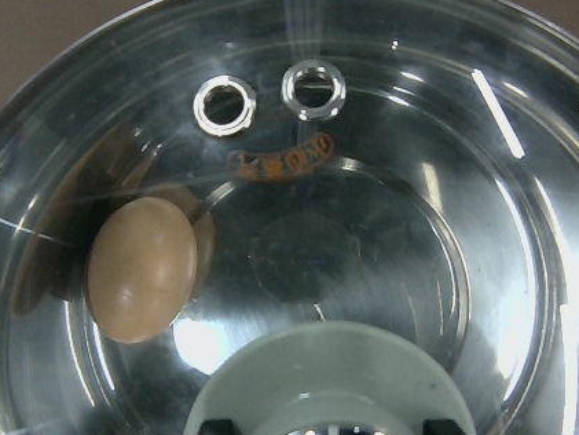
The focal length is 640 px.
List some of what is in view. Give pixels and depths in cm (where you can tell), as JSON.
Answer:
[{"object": "brown egg", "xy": [142, 269], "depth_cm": 23.8}, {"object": "clear glass lid", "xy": [498, 236]}]

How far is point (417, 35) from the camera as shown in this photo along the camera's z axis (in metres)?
0.196

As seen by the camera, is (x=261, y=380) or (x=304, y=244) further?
(x=304, y=244)

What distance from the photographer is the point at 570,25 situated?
0.293 metres

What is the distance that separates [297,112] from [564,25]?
0.142 meters

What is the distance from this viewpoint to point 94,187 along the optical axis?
0.215m

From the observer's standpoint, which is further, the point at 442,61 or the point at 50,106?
the point at 442,61

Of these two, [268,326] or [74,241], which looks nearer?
[74,241]

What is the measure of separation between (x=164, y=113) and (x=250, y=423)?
0.367 ft

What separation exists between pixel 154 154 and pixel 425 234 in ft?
0.407

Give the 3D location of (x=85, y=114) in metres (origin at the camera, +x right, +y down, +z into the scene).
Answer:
(-0.061, -0.031, 0.190)

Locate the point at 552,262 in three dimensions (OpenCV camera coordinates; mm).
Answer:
(105, 18, 256)

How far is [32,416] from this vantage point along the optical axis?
0.692 feet

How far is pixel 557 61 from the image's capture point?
0.607 ft

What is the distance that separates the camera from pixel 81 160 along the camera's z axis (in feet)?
0.650

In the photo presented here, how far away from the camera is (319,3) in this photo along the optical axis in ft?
0.624

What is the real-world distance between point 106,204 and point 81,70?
0.198ft

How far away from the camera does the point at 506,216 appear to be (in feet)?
0.864
